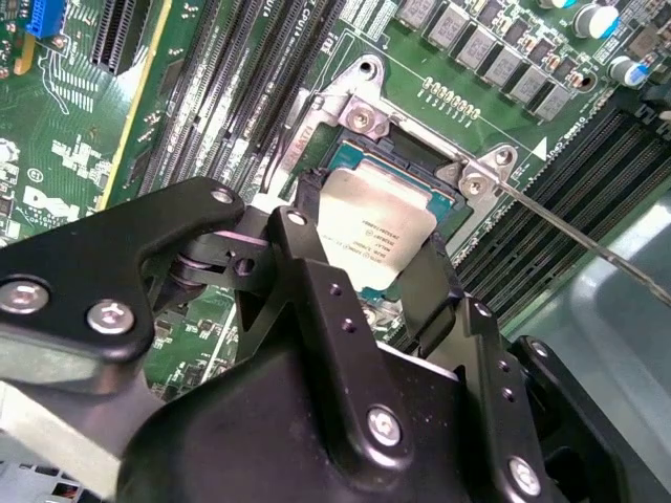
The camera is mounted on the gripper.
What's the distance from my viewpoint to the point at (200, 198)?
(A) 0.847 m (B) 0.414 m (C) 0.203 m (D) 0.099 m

(D)

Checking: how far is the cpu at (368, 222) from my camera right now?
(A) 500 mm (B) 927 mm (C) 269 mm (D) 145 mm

(D)

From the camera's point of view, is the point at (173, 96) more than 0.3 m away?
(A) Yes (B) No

(B)

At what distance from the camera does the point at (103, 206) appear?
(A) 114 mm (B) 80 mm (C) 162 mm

(A)

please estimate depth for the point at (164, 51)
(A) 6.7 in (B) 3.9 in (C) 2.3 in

(B)

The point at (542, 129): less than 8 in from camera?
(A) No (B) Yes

(B)

